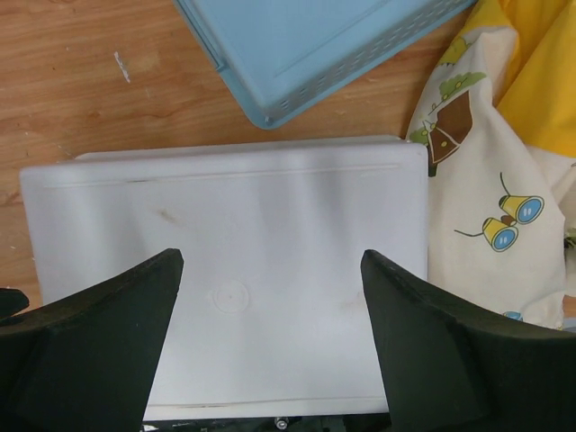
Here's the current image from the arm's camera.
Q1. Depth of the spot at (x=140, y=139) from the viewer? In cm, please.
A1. Depth: 30.3 centimeters.

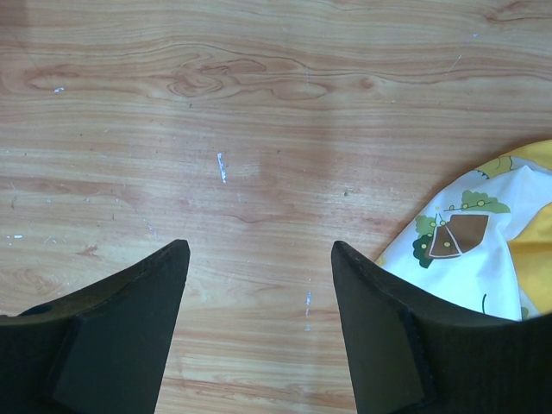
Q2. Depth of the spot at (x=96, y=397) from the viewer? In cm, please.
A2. Depth: 7.4 centimeters.

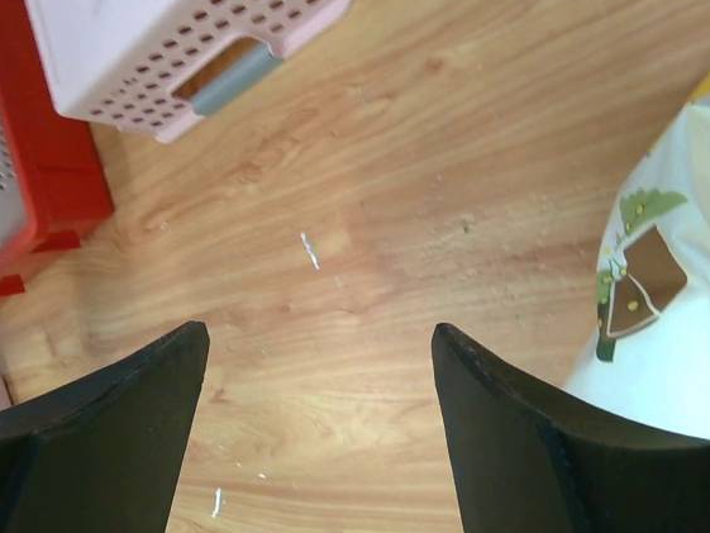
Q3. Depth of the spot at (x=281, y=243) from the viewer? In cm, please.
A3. Depth: 33.9 centimeters.

